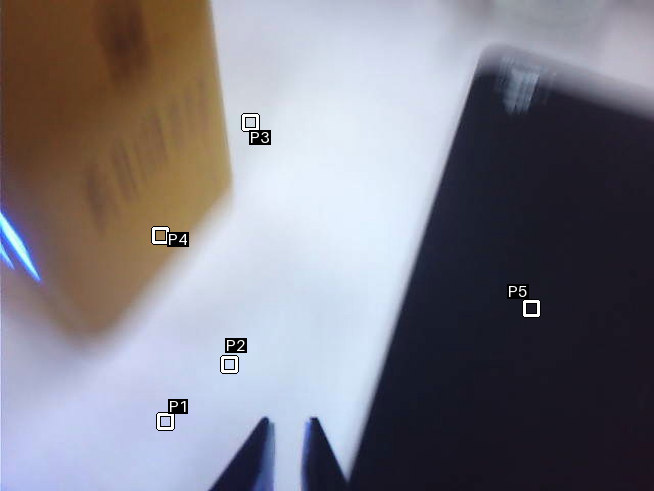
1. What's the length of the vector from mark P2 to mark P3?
distance from mark P2 to mark P3 is roughly 12.2 centimeters
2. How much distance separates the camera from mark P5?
Judging by eye, mark P5 is 17.2 centimeters from the camera.
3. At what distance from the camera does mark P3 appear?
The z-distance from the camera to mark P3 is 22.5 centimeters.
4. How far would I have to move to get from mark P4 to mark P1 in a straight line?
The straight-line distance between mark P4 and mark P1 is 6.0 centimeters.
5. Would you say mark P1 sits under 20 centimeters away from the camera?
Yes.
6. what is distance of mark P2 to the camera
The depth of mark P2 is 15.3 centimeters.
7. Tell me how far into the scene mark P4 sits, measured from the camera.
Seen from the camera, mark P4 lies at a depth of 15.8 centimeters.
